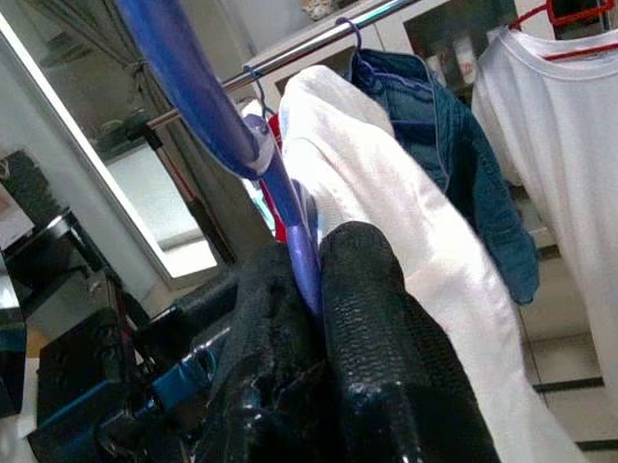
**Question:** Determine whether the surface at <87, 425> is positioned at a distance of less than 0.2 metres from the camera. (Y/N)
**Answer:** Y

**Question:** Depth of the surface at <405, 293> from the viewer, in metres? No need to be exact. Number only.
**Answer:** 0.07

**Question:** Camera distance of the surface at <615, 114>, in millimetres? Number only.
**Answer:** 584

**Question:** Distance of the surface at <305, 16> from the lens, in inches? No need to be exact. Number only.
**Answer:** 49

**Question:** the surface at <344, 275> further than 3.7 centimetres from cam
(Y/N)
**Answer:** Y

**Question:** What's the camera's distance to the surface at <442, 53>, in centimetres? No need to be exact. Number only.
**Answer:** 98

